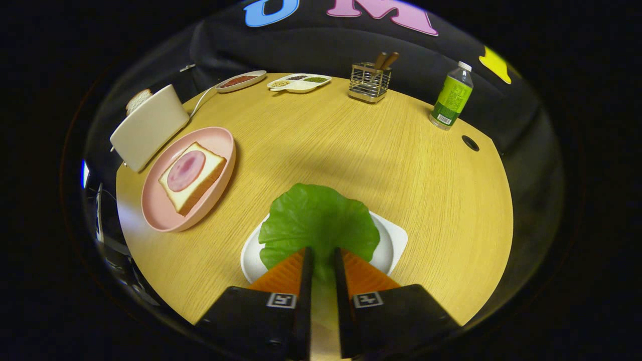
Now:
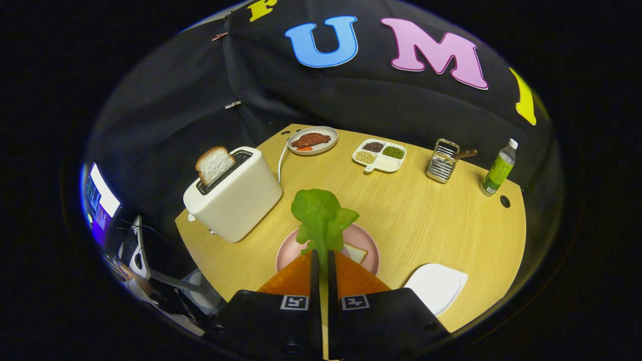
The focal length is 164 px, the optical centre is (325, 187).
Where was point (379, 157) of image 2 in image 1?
[296, 82]
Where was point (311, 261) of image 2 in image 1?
on the gripper
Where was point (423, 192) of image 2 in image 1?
[335, 109]
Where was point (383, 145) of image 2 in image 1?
[307, 76]
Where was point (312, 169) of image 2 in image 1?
[226, 102]
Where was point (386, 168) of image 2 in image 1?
[298, 88]
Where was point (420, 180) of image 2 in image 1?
[338, 99]
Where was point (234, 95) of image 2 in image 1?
[191, 60]
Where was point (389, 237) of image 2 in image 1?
[267, 150]
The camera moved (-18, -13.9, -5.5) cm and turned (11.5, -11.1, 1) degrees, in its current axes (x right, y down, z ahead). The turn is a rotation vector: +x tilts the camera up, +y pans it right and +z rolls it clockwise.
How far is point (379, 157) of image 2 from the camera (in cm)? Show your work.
Match in image 1: (296, 82)
Lens distortion: too large to triangulate
Depth by eye ~ 49.0 cm
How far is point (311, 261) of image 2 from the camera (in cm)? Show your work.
Match in image 1: it moves with the camera, so can't triangulate
Depth by eye ~ 11.8 cm
